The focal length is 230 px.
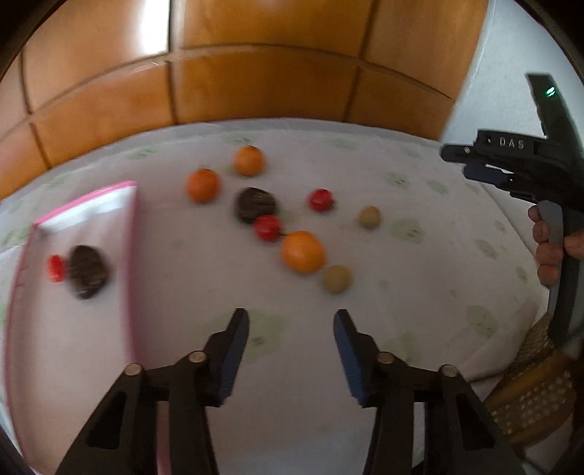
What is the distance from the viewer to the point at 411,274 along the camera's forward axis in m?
0.217

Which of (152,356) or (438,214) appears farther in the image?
(438,214)

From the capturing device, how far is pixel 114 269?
16.5cm

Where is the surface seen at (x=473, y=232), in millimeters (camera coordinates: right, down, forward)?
(319, -39, 292)

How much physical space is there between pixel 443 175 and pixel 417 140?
164 mm

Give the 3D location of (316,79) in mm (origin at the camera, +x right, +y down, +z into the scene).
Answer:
(55, -367, 365)

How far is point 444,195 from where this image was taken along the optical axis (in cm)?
33.9

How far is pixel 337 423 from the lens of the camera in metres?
0.126

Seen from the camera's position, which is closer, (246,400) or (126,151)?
(246,400)

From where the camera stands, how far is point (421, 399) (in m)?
0.059

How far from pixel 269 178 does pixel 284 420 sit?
0.262 m

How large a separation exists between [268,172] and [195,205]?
0.109m

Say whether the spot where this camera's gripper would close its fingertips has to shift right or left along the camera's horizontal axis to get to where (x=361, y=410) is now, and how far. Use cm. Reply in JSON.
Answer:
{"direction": "right", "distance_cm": 5.3}

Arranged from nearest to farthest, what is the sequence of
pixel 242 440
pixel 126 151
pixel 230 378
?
pixel 230 378
pixel 242 440
pixel 126 151

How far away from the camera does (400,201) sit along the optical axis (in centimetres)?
29.4

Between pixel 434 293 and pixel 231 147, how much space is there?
34.1 centimetres

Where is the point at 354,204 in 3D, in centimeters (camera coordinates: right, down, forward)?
(8.2, -6.4, 27.1)

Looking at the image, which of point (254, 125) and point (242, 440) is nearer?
point (242, 440)

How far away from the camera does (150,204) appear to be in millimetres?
223

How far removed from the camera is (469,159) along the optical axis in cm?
13.9

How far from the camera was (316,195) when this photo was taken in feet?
0.795

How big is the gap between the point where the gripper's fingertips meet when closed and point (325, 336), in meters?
0.056

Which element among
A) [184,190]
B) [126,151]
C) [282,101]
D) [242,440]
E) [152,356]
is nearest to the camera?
[242,440]

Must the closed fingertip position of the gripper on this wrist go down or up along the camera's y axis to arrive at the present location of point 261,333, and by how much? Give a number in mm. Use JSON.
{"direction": "down", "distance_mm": 25}

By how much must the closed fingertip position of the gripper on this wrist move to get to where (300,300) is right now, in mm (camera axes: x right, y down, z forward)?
(8, 4, 54)

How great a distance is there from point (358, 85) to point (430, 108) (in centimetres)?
26.2

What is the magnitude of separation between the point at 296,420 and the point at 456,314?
0.198m
